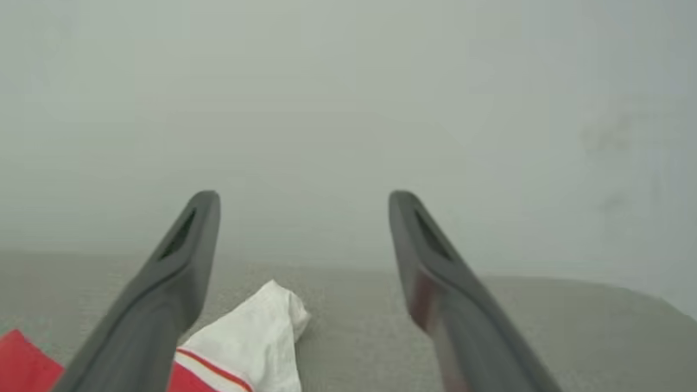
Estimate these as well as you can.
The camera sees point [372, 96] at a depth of 0.559 m.
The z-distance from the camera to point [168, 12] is 0.516 m.
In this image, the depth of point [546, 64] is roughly 0.547 m.
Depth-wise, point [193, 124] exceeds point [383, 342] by 0.231 m.
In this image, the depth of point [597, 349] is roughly 0.357 m.
